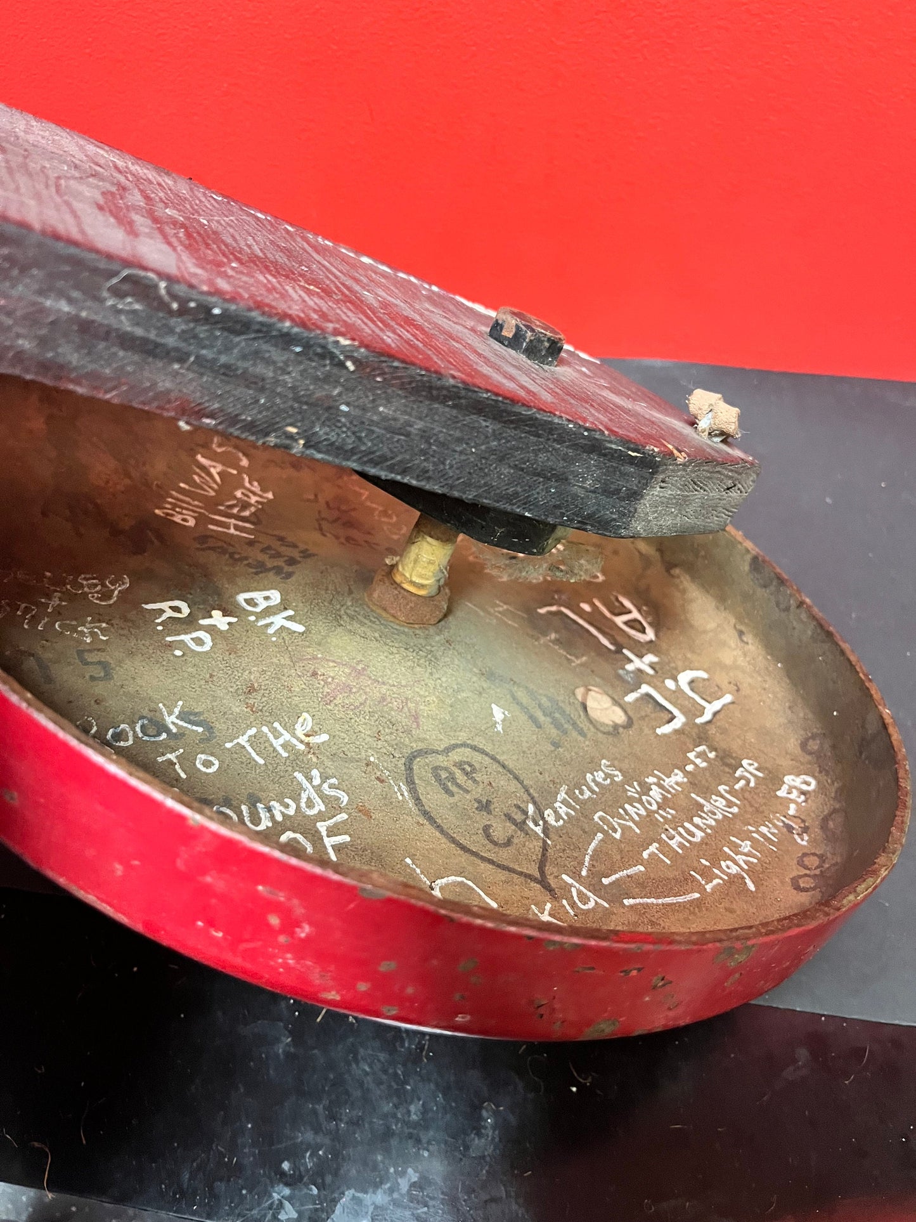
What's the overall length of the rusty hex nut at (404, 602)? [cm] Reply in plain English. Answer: 2.4 cm or so.
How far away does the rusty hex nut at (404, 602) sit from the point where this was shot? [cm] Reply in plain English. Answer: About 41.7 cm.
